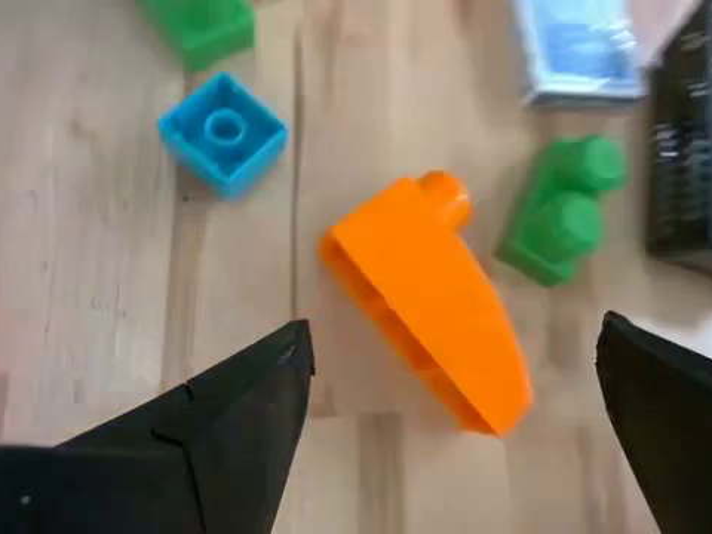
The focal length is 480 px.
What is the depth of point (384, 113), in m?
0.22
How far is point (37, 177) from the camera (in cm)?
17.1
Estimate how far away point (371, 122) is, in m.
0.22
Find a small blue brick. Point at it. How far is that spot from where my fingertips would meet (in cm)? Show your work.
Where the fingertips would meet: pixel (464, 343), depth: about 10.9 cm
Small blue brick: pixel (223, 134), depth: about 17.7 cm
Ahead = object depth - fingertip depth = 17.7 - 10.9 = 6.8 cm
Right of the fingertips: about -8.2 cm
Down from the fingertips: about -6.5 cm
Straight-line distance = sqrt(ahead^2 + right^2 + down^2) = sqrt(6.8^2 + (-8.2)^2 + (-6.5)^2) = 12.5 cm
